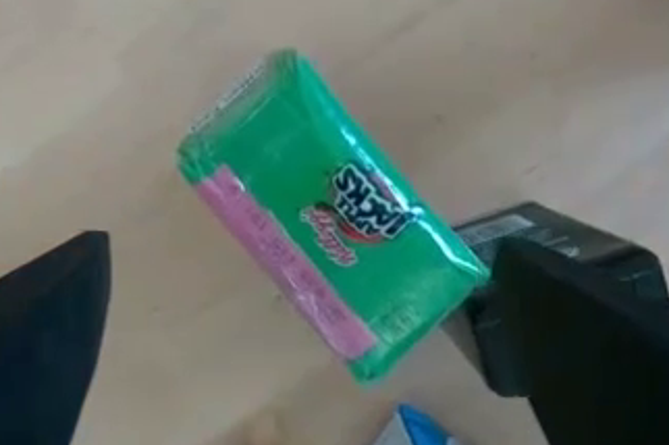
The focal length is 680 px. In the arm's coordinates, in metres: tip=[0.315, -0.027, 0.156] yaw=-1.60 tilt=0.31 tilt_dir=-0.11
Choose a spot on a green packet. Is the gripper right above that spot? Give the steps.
Green packet: at (370, 265)
Where the gripper would land: (278, 225)
Error right in the image ≈ 0.020 m
Error up in the image ≈ -0.009 m
Image right, in the arm's axes = (cos(yaw), sin(yaw)) = (cos(-1.60), sin(-1.60)) = (-0.029, -1.000)
Image up, in the arm's axes = (-sin(yaw), cos(yaw)) = (1.000, -0.029)
Move = error right × image right + error up × image up = 0.020 × (-0.029, -1.000) + (-0.009) × (1.000, -0.029) = (-0.010, -0.020) m
New position = tip + move = (0.315, -0.027) + (-0.010, -0.020) = (0.305, -0.047) m
Length of the move = √((-0.010)² + (-0.020)²) = 0.022 m
Lined up (within 0.02 m)? 0.022 ≥ 0.02, so no
